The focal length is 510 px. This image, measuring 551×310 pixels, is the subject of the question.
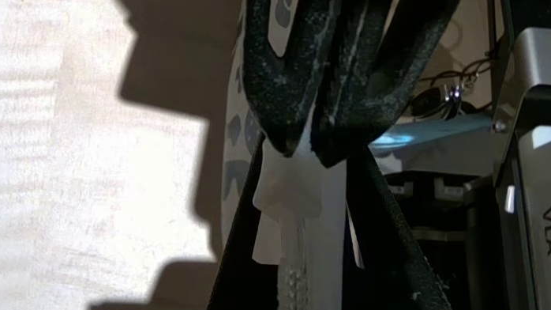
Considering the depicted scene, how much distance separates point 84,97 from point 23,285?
0.076 meters

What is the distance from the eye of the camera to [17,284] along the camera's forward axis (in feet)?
0.611

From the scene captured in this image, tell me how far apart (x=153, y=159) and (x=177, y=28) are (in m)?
0.061

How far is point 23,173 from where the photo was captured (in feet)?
0.647

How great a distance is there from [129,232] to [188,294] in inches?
1.28

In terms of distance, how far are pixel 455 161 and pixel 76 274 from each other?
2.397ft

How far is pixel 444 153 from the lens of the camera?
0.826 m

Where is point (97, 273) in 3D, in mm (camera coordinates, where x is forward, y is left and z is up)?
(192, 66, -44)

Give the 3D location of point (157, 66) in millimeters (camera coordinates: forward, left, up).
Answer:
(219, 51, 38)

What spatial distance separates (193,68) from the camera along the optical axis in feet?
0.726

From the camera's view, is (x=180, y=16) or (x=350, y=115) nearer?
(x=350, y=115)

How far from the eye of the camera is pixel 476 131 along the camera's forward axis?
84.8 centimetres

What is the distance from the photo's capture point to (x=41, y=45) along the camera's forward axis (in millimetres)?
213

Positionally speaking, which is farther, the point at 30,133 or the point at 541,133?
the point at 541,133

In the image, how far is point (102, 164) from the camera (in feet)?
0.667

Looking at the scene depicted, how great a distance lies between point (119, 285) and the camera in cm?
19.2

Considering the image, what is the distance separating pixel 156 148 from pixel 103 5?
7.0 centimetres

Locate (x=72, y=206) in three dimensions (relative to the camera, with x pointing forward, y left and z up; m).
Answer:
(0.197, 0.078, -0.020)

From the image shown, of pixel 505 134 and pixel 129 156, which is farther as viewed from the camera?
pixel 505 134

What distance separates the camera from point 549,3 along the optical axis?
17.33 inches

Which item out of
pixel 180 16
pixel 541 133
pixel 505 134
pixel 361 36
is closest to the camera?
pixel 361 36

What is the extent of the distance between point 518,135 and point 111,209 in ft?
1.147

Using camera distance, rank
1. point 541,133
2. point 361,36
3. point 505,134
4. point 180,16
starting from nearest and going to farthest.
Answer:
point 361,36
point 180,16
point 541,133
point 505,134
